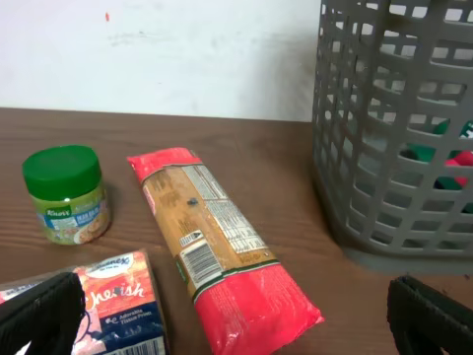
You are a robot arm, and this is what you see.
You point straight at the red pasta packet seen at (254,307) after moving 15 mm to the right and 121 mm down.
The container seen at (61,168) sits 255 mm from the gripper's fingertips.
The red pasta packet seen at (254,307) lies ahead of the gripper tips, along the gripper axis, by 103 mm.
